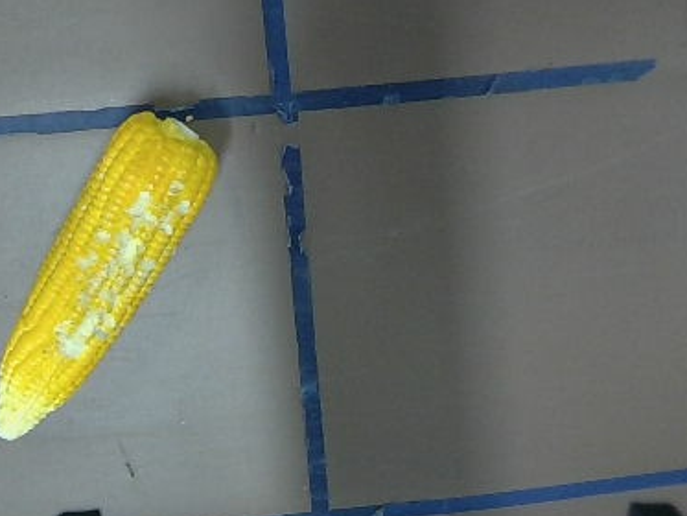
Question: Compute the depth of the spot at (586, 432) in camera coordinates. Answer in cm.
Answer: 49 cm

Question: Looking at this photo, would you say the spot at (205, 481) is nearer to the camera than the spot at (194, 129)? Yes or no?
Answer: No

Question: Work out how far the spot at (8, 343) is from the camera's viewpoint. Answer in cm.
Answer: 44 cm

